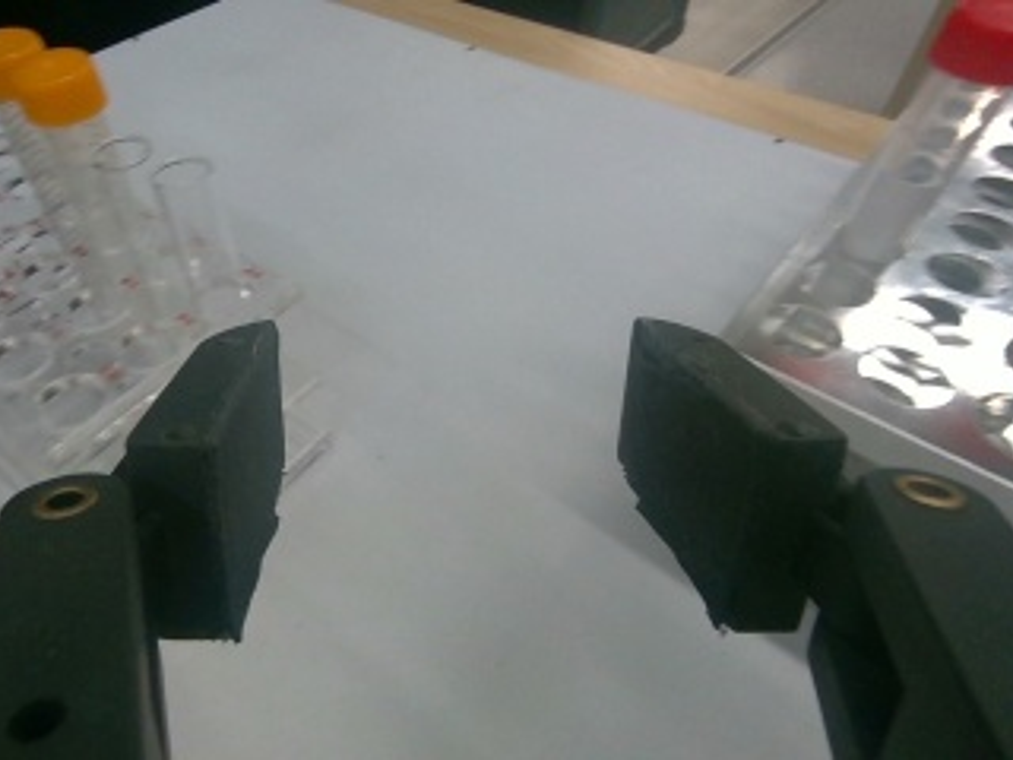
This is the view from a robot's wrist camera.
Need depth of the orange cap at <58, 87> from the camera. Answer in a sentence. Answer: The orange cap at <58, 87> appears at a camera distance of 165 millimetres.
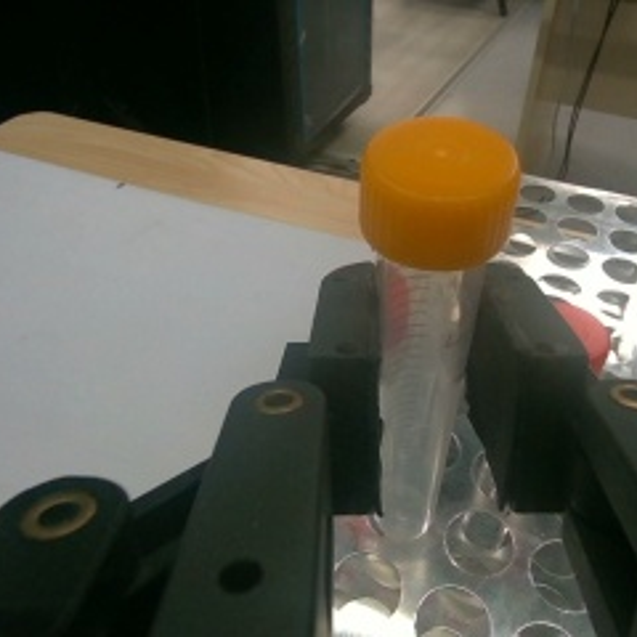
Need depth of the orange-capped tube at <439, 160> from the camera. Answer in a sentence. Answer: The orange-capped tube at <439, 160> appears at a camera distance of 66 millimetres.
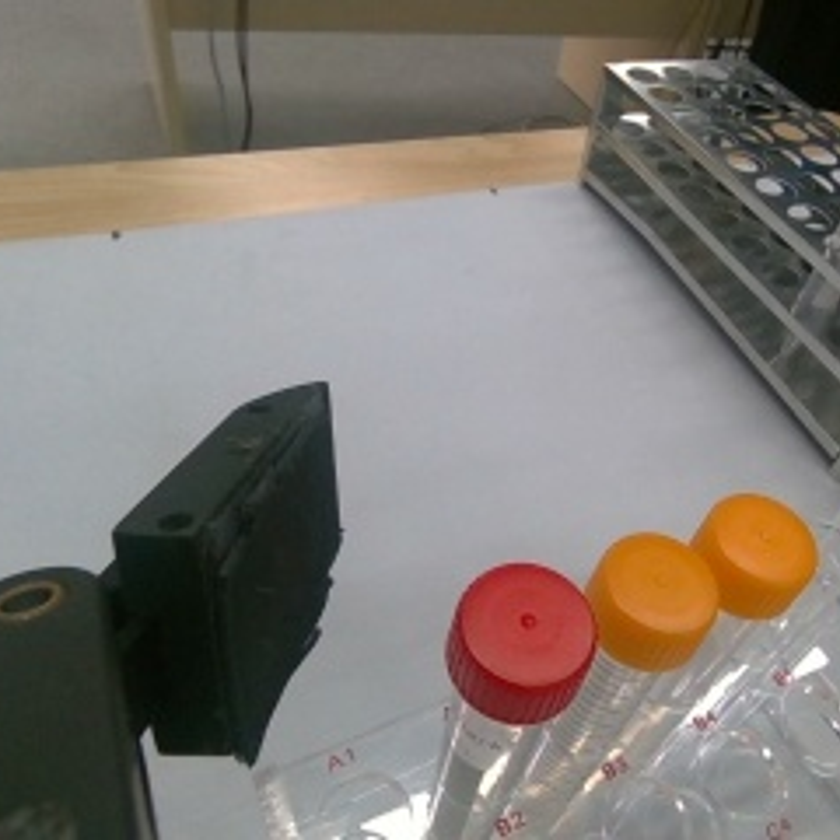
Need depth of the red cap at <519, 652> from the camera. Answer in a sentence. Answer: The red cap at <519, 652> appears at a camera distance of 105 millimetres.
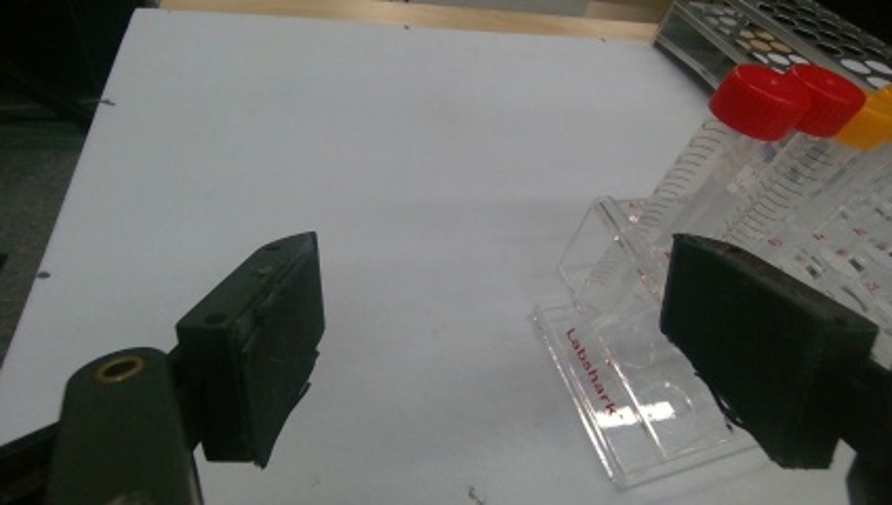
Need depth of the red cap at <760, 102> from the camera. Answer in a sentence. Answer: The red cap at <760, 102> appears at a camera distance of 112 millimetres.
